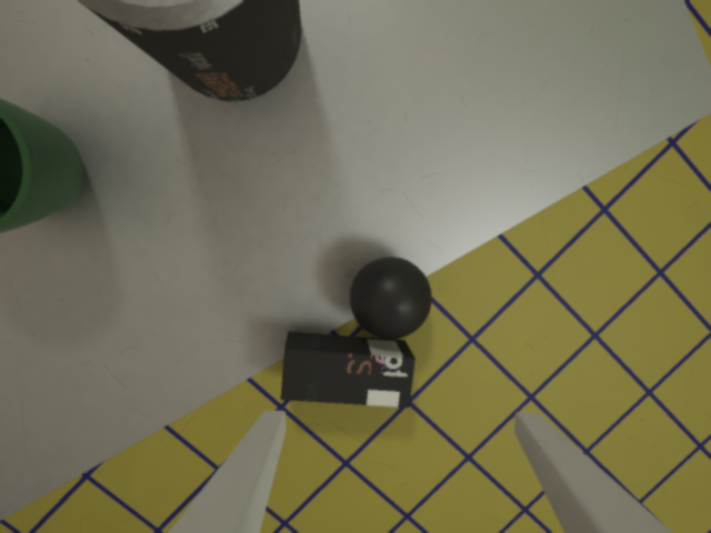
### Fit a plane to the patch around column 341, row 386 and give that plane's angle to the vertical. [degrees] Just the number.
90

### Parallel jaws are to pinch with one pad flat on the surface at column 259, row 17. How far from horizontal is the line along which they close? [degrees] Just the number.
0

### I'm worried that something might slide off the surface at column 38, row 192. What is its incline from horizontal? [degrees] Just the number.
87

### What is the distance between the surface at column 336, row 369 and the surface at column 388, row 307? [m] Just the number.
0.04

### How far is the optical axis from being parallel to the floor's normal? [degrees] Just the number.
10

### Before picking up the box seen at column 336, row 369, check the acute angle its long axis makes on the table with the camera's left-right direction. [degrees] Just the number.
6

